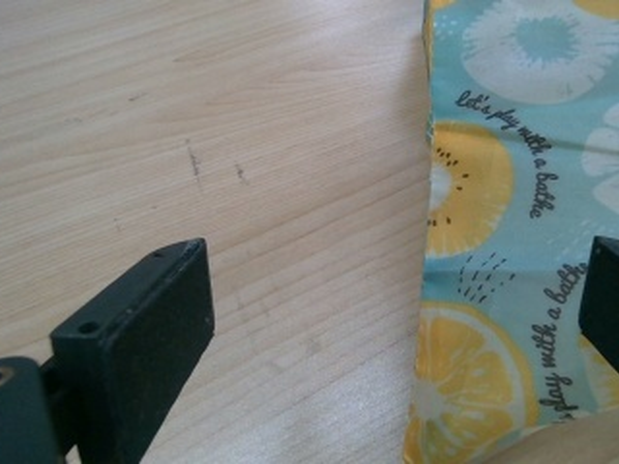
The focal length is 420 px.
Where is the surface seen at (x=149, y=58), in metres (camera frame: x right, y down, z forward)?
(-0.106, -0.116, 0.291)

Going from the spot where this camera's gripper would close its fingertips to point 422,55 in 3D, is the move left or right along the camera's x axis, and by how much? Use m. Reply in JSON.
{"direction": "right", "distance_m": 0.051}

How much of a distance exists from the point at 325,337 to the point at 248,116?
5.51 inches

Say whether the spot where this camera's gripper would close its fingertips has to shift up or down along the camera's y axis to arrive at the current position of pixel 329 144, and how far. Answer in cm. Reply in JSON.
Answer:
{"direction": "up", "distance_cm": 5.4}

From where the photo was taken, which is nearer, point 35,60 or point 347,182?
point 347,182

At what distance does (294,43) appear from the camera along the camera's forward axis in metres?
0.281

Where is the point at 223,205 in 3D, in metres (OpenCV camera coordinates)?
(-0.041, -0.013, 0.208)

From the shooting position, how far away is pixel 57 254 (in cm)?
20.6

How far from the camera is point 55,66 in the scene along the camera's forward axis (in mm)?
300

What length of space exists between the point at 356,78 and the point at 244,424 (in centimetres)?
19.7

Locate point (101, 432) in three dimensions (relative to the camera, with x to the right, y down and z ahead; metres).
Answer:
(-0.030, 0.029, 0.065)

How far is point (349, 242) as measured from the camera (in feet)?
0.610

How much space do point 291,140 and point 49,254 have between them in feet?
0.419

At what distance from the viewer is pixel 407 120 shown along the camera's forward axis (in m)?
0.225

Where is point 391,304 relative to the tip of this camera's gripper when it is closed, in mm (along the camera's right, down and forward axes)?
(12, 22, 54)

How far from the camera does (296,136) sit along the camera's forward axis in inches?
9.04

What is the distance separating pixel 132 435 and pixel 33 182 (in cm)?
21.3

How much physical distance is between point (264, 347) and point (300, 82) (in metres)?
0.164

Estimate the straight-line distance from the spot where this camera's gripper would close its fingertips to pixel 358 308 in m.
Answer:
0.060

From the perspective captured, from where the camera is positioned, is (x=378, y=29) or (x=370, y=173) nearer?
(x=370, y=173)

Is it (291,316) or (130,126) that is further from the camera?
(130,126)

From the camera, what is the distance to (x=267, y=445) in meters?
0.144

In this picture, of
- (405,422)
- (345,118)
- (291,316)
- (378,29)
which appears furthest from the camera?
(378,29)

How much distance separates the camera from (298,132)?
0.231m

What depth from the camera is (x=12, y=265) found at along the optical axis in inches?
8.11

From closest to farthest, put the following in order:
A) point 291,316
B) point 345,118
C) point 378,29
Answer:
point 291,316, point 345,118, point 378,29

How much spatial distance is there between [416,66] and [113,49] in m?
0.209
